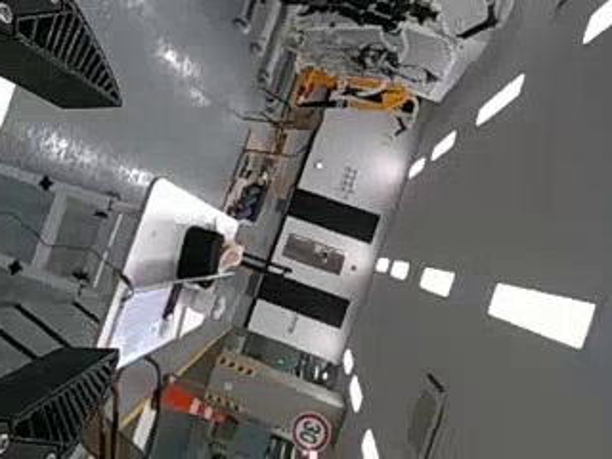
How far does the spot at (x=458, y=297) lie from the point of view of this shot?

14.7 feet

What distance is the spot at (x=547, y=20) from the camera at?

15.9 feet

Which has the larger depth value, the spot at (x=153, y=159) or the spot at (x=415, y=224)?

the spot at (x=415, y=224)

The spot at (x=157, y=125) is it farther from camera than the spot at (x=385, y=94)?

no

How far is the spot at (x=339, y=39) from me, looking through this camera?

15.6 feet

Please estimate how far the spot at (x=458, y=297) lies from the spot at (x=547, y=20).

10.8 feet

